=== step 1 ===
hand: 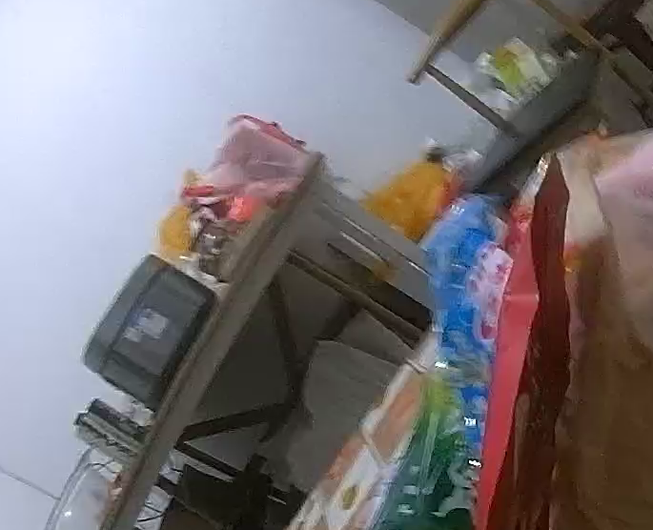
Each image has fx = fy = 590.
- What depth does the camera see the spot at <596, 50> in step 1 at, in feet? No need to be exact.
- About 4 ft.
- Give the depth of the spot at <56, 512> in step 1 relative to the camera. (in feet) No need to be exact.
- About 4 ft.
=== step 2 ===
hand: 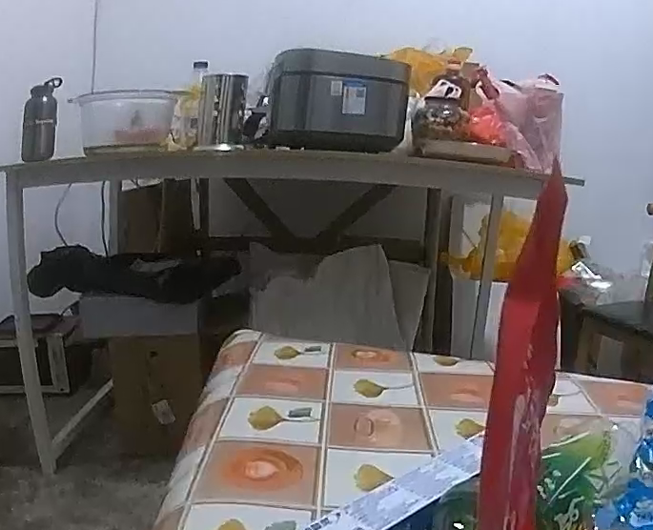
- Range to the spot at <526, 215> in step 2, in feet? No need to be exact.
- About 7 ft.
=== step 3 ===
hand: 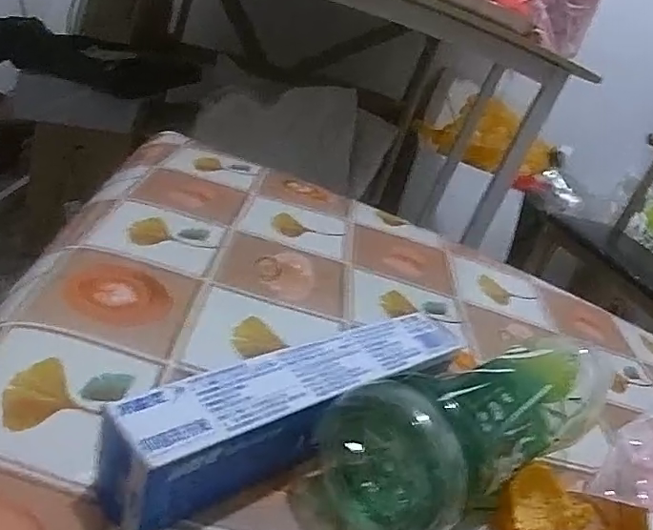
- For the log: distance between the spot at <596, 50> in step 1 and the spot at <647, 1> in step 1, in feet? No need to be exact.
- About 1 ft.
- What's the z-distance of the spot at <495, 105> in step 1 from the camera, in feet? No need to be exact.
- About 7 ft.
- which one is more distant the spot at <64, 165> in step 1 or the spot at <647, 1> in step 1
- The spot at <64, 165> in step 1.
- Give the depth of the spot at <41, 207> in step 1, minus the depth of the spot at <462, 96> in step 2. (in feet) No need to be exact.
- 3 ft.
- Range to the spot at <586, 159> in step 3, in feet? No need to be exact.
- About 7 ft.
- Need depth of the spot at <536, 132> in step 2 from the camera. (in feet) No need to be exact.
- About 4 ft.
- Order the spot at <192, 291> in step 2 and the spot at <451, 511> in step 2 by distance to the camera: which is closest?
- The spot at <451, 511> in step 2.
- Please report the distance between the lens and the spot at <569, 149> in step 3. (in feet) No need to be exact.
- About 7 ft.
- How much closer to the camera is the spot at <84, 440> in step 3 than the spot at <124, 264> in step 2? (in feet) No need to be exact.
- 4 ft.
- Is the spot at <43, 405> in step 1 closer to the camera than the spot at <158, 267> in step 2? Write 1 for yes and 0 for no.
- 0
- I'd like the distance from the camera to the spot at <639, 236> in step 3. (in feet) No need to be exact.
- About 6 ft.
